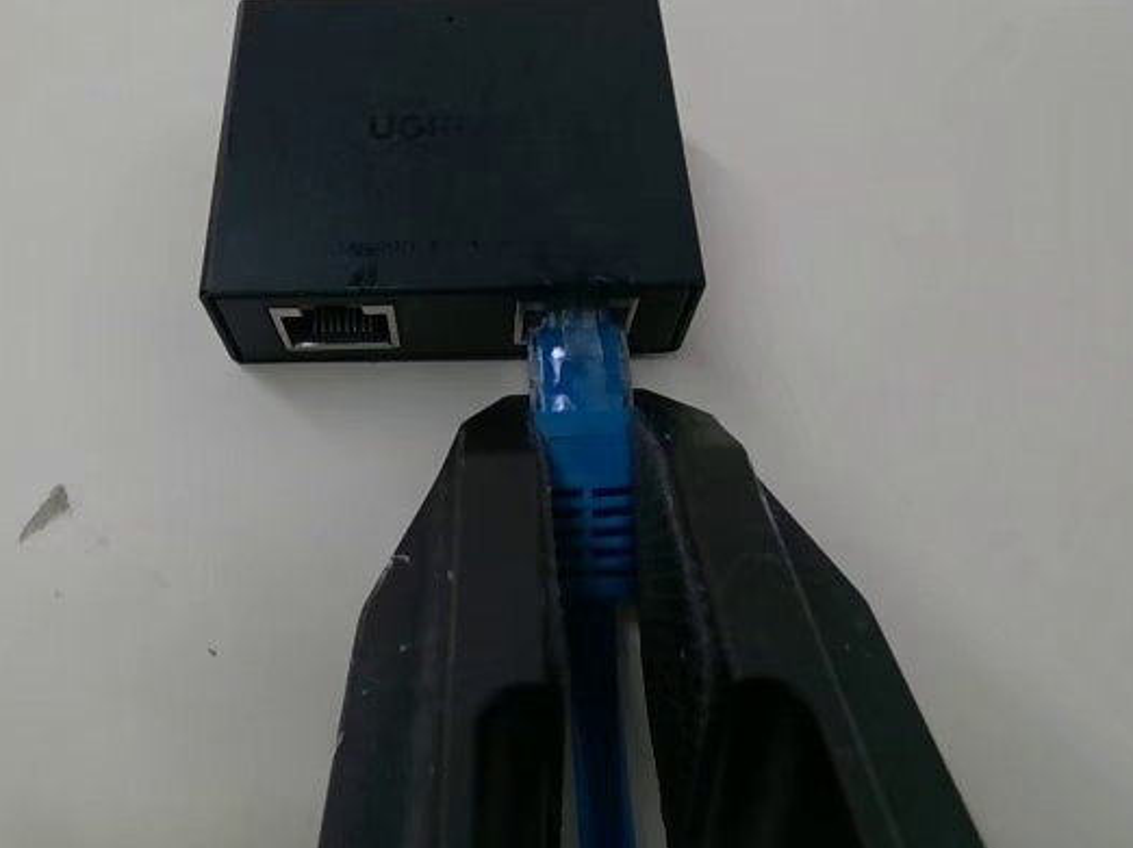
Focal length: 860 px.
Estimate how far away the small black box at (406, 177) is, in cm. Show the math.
Real span: about 5.4 cm
Edge pixels: (215, 182), (684, 170)
Apparent span = sqrt((684 - 215)^2 + (182 - 170)^2) = 469 px
Distance = focal length * real span / apparent span = 860 * 5.4 / 469 = 9.9 cm
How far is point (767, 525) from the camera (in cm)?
6.9
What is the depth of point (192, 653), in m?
0.10
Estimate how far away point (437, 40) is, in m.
0.10
